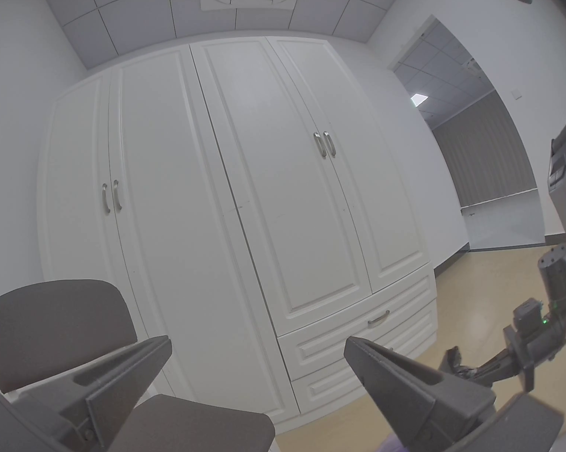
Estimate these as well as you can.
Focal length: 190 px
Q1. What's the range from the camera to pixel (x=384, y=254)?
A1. Pixel (x=384, y=254) is at a depth of 28.7 inches.

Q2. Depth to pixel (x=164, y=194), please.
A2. The distance from the camera to pixel (x=164, y=194) comes out to 21.4 inches.

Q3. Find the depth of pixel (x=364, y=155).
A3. Along the camera's viewing axis, pixel (x=364, y=155) is 30.9 inches out.

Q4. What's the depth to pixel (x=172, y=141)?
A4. The scene depth at pixel (x=172, y=141) is 22.8 inches.

